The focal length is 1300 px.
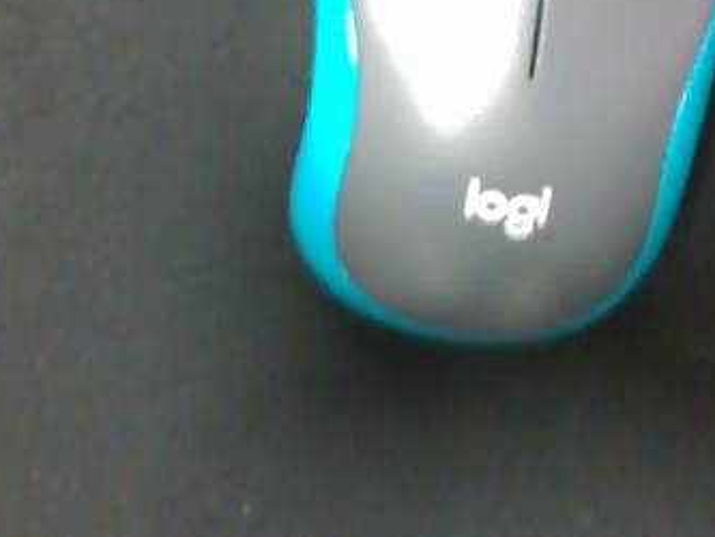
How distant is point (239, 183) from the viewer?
0.709 feet

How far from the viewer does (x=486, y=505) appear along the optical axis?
24.3 cm

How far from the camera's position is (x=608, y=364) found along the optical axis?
0.229 m

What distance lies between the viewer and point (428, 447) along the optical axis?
0.238m

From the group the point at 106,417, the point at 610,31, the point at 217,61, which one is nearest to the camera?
the point at 610,31

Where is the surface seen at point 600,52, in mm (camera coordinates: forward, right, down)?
(169, 32, -28)

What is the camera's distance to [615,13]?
168 mm

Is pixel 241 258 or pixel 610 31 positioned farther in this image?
pixel 241 258

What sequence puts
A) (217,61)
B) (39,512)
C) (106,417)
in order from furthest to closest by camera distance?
(106,417) → (217,61) → (39,512)

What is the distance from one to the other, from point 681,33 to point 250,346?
0.314 feet

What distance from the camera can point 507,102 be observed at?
0.171 metres

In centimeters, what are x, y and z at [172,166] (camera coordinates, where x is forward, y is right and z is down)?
(21.4, -3.0, -1.7)

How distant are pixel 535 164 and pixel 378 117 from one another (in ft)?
0.072

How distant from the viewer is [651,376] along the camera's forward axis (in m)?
0.230

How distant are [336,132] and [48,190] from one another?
0.196 ft

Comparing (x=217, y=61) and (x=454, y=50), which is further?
(x=217, y=61)

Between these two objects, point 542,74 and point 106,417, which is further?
point 106,417

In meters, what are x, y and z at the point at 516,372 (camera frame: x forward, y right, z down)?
(0.229, 0.028, 0.018)

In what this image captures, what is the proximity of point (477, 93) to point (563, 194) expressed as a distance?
0.73 inches

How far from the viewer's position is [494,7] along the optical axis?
16.7 centimetres

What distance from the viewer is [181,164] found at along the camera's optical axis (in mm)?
214
